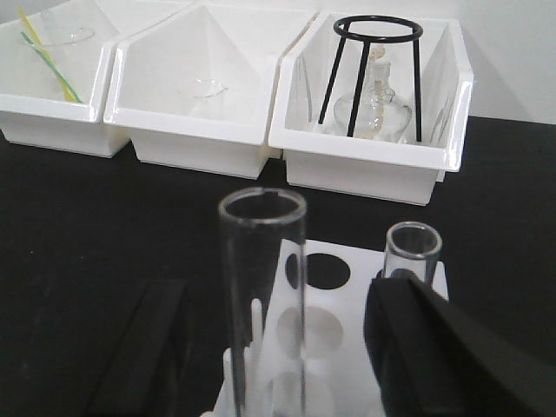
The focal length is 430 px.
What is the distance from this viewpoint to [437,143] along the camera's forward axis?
38.7 cm

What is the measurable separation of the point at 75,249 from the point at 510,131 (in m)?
0.473

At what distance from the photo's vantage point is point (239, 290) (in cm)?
10.6

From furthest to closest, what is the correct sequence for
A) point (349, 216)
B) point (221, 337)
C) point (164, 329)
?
1. point (349, 216)
2. point (221, 337)
3. point (164, 329)

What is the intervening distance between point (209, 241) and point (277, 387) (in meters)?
0.209

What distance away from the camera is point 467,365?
0.247ft

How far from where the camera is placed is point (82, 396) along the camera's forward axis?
7.0 cm

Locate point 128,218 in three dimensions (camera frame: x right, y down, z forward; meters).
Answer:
(-0.127, 0.021, 0.368)

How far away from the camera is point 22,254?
1.088ft

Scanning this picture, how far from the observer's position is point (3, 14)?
2.070 ft

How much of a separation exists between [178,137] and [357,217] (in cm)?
18.0

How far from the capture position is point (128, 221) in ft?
1.193

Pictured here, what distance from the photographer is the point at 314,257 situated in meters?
0.197

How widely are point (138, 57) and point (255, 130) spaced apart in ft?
0.485

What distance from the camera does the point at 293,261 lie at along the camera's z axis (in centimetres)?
10.7

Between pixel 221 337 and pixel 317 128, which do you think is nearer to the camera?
pixel 221 337

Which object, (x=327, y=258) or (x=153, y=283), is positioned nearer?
(x=153, y=283)

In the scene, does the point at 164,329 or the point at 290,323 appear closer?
the point at 164,329

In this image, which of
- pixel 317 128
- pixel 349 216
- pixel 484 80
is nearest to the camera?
pixel 349 216

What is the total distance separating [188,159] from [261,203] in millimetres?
334

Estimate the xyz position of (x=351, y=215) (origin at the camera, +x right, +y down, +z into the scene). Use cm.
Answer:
(6.3, 1.9, 37.2)

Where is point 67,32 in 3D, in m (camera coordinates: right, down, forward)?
(-0.253, -0.195, 0.523)

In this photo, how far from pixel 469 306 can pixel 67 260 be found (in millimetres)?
291
